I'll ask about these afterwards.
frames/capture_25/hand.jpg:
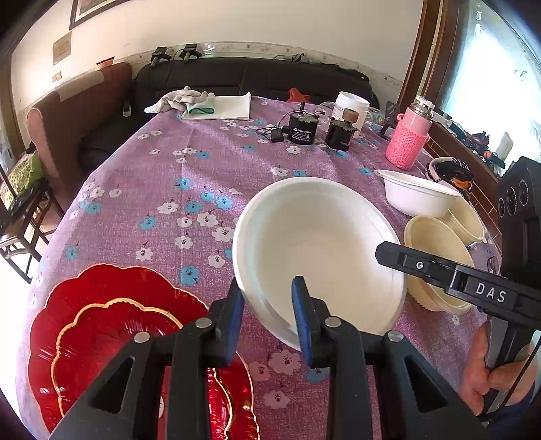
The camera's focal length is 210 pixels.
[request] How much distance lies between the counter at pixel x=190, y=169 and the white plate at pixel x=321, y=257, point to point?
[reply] 22.7 centimetres.
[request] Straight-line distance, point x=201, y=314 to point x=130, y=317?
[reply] 6.9 centimetres.
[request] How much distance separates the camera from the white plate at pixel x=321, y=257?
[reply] 16.1 centimetres.
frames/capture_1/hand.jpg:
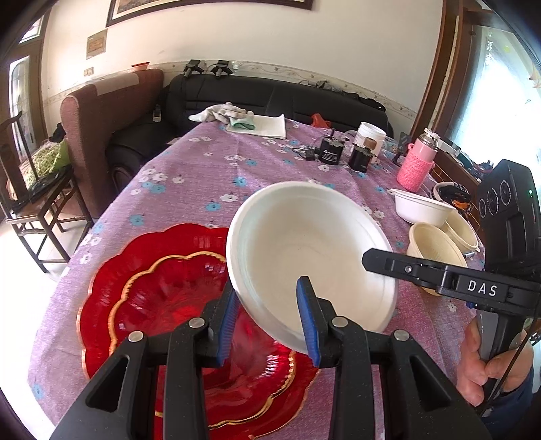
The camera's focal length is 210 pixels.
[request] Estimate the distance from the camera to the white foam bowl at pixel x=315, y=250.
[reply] 16.7 centimetres.
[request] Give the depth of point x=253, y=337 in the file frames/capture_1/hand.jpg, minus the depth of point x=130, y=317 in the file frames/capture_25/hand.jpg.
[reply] 4.2 centimetres.
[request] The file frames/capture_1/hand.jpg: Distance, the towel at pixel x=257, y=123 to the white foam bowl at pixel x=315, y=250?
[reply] 56.3 centimetres.
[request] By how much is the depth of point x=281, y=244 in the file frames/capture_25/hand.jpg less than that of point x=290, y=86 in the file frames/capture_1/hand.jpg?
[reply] 113.4 centimetres.
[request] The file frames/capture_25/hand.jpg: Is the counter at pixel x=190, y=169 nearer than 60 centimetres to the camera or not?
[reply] Yes.
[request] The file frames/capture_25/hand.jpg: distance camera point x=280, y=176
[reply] 30.7 centimetres.
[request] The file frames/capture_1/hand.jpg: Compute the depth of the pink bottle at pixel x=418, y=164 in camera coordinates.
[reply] 43.6 centimetres.
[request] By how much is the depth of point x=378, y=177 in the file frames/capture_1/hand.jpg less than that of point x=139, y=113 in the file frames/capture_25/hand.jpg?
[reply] 62.8 centimetres.
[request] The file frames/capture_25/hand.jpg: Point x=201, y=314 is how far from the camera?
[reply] 13.0 centimetres.
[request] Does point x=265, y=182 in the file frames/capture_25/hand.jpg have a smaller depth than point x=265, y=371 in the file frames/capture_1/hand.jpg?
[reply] No.
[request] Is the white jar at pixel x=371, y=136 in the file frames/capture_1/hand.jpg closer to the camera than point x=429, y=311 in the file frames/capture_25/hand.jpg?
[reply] No.
